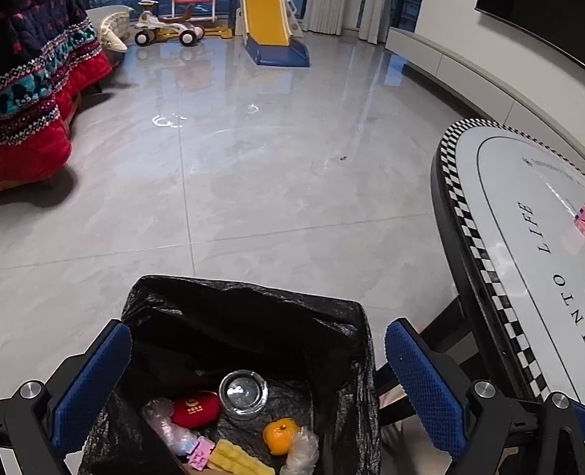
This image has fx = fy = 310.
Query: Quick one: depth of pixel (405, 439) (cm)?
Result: 47.6 cm.
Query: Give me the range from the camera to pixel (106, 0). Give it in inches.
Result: 82.6 in.
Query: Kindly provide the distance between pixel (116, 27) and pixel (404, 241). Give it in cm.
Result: 172.9 cm.
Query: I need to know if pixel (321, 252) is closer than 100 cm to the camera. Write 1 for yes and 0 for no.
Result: 1
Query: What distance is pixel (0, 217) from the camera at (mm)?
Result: 638 mm.
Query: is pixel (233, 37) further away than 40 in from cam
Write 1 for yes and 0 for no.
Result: 1
